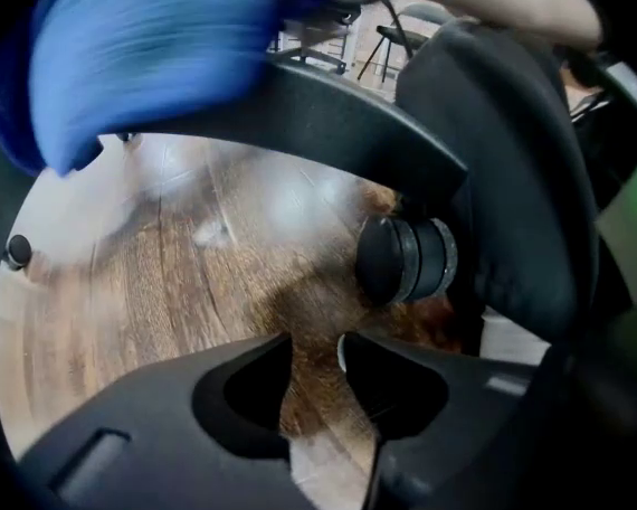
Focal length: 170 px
Find the depth of the spot at pixel column 305, row 211. [centimeters] Write numbers in words.
Sixteen centimetres
Find which of the spot at pixel column 224, row 237 and the caster at column 405, row 260 lies farther from the camera.
The spot at pixel column 224, row 237
Using depth, how far is the caster at column 405, row 260 from the spot at pixel column 305, row 211? [centimeters] Write numbers in words.
Ten centimetres
What's the depth to the chair leg at column 382, row 262? [centimeters] Write numbers in words.
Eleven centimetres
Quick one: the spot at pixel column 306, row 263 nearer the lens than the spot at pixel column 313, row 357? Return a boolean.
False
What's the distance from my viewpoint to the spot at pixel column 202, row 279? [centimeters] Write numbers in words.
Twelve centimetres
